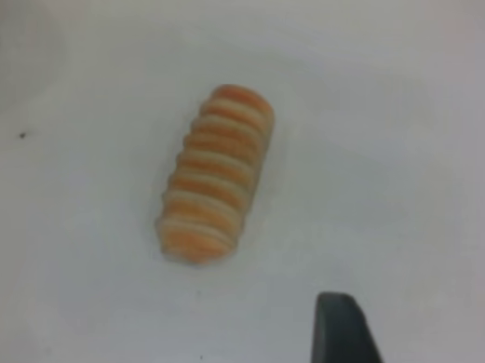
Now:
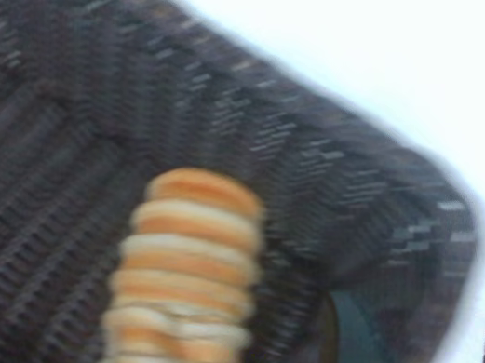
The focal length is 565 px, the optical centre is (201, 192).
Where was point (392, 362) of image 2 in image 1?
on the gripper
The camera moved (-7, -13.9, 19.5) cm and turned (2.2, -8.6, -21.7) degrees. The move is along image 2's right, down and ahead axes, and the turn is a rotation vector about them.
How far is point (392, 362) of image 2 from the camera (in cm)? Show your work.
Same point in image 1: it moves with the camera, so can't triangulate
Depth ≈ 9.7 cm
